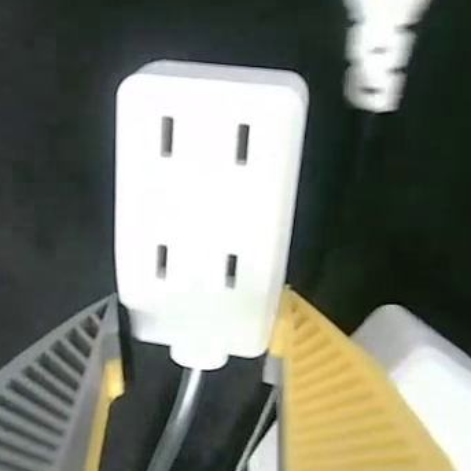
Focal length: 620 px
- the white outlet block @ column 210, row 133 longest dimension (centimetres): 5.7
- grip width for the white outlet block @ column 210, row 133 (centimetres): 3.2
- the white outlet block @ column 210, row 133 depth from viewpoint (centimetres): 10.4
